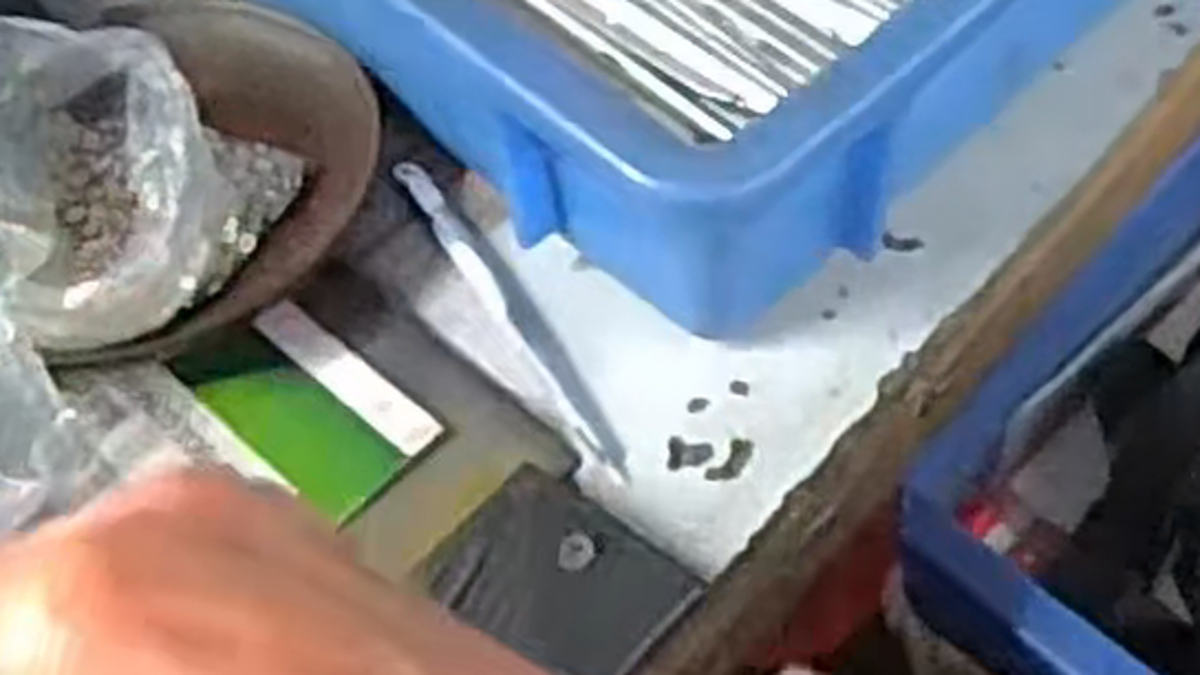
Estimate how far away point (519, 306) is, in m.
0.375
